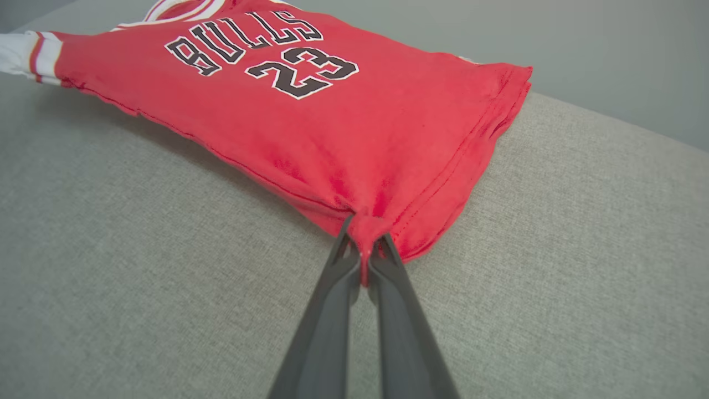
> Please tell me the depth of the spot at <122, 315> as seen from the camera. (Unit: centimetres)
15.3 cm
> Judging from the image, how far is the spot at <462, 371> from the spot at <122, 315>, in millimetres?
190 mm
